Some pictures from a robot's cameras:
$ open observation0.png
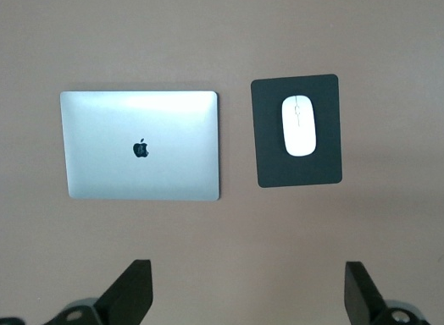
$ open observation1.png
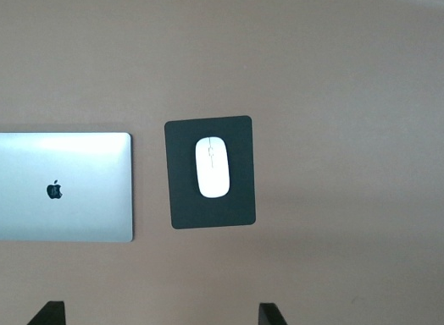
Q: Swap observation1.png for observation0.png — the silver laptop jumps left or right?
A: Right
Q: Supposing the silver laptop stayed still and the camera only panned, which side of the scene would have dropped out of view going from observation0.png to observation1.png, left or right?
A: Left
